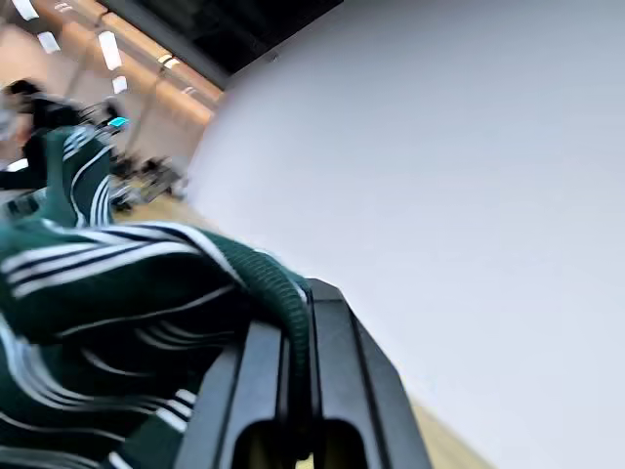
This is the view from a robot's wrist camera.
Relative to the camera, the surface at (404, 23) sits at a depth of 51.8 inches.
The scene depth at the surface at (373, 65) is 54.3 inches.
The actual distance between the surface at (298, 186) and the surface at (404, 23) is close to 33.5 inches.
Looking at the surface at (298, 186) and the surface at (442, 362), what sits nearer the lens is the surface at (442, 362).
